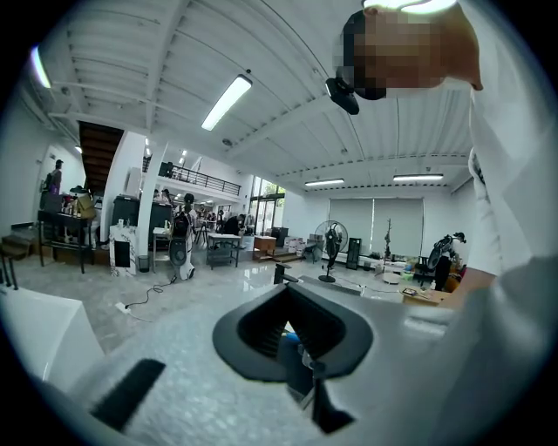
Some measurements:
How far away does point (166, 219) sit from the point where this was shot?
Looks like 235 cm.
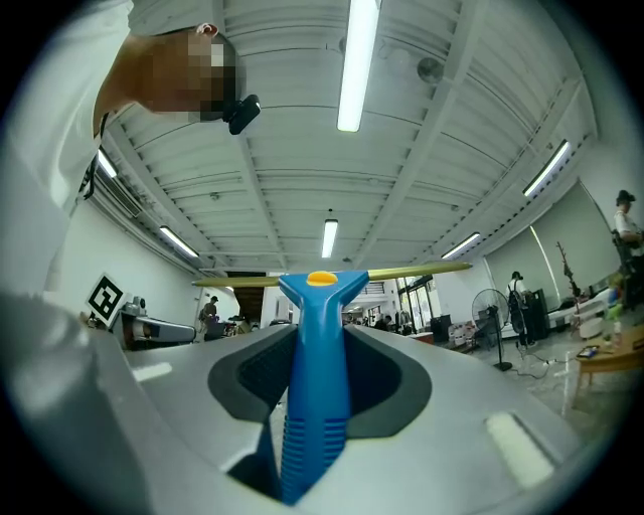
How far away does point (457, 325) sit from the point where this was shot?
Looks like 351 cm.
